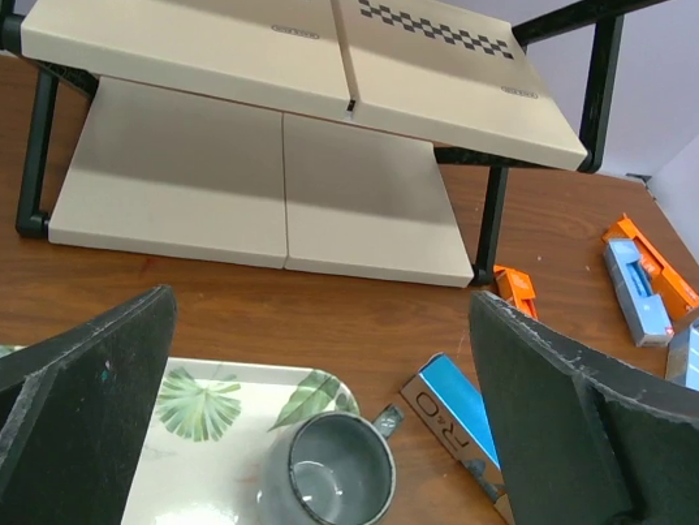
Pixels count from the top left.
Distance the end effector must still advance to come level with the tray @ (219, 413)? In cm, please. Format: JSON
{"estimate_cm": 8.2}

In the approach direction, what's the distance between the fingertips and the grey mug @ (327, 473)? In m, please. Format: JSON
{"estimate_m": 0.040}

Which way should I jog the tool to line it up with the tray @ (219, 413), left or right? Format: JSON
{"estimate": "left"}

